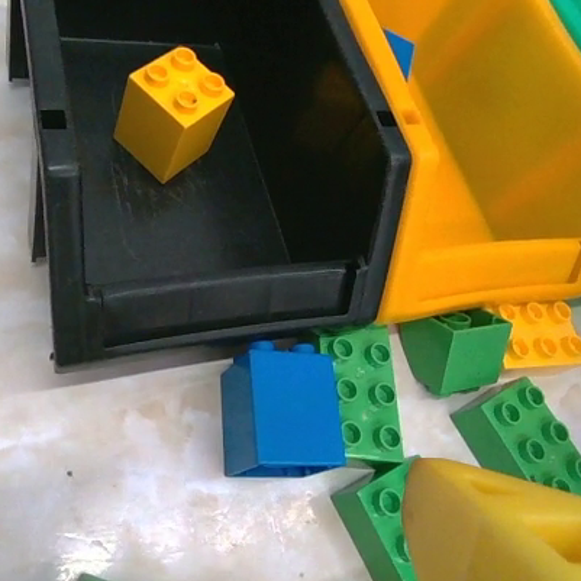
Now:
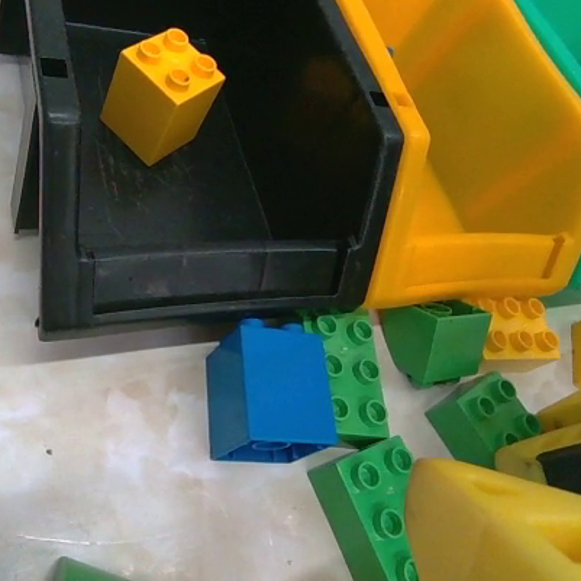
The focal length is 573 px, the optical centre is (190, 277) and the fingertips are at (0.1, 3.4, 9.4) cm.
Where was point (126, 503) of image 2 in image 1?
[143, 520]
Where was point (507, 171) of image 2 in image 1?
[533, 169]
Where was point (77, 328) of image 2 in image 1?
[89, 360]
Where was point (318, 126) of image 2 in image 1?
[328, 142]
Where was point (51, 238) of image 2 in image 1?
[59, 282]
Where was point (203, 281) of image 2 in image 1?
[211, 310]
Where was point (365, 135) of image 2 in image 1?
[374, 154]
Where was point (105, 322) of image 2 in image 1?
[116, 354]
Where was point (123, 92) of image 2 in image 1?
[133, 114]
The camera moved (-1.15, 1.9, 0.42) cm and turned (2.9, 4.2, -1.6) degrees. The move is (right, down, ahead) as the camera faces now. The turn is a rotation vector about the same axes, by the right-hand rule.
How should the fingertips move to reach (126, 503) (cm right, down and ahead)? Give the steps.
Match in image 1: (143, 520)
Lens distortion: small
Corrected for the turn = (143, 520) rotated by (-2.9, -4.2, 1.6) degrees = (91, 555)
Parallax in y = 555 - 503 = 52 px
Pixels from centre = 555 - 277 = 278 px
Depth = (focal length * move down - pixels from centre * move ahead) / parallax = (573 * 1.9 - 278 * 0.42) / 52 = (1088.7 - 116.76) / 52 = 971.94 / 52 = 18.7 cm
Right of the camera = (x - centre x) * depth / focal length = (126 - 190) * 18.7 / 573 = -2.1 cm
Down from the camera = (y - centre y) * depth / focal length = (503 - 277) * 18.7 / 573 = 7.4 cm
Offset = (right, down, depth) - fingertips = (-2.1, 7.4, 18.7) - (0.1, 3.4, 9.4) = (-2.2, 4.0, 9.3) cm
Between the fingers? no
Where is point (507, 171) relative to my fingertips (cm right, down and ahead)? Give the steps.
Match in image 1: (533, 169)
Lens distortion: small
Corrected for the turn = (533, 169) rotated by (-2.9, -4.2, 1.6) degrees = (478, 211)
Parallax in y = 211 - 171 = 40 px
Pixels from centre = 211 - 277 = -66 px
Depth = (focal length * move down - pixels from centre * move ahead) / parallax = (573 * 1.9 - (-66) * 0.42) / 40 = (1088.7 - (-27.72)) / 40 = 1116.42 / 40 = 27.9 cm
Right of the camera ≈ 15.6 cm
Down from the camera ≈ -5.2 cm
Offset = (right, down, depth) - fingertips = (15.6, -5.2, 27.9) - (0.1, 3.4, 9.4) = (15.5, -8.6, 18.5) cm
Between the fingers? no
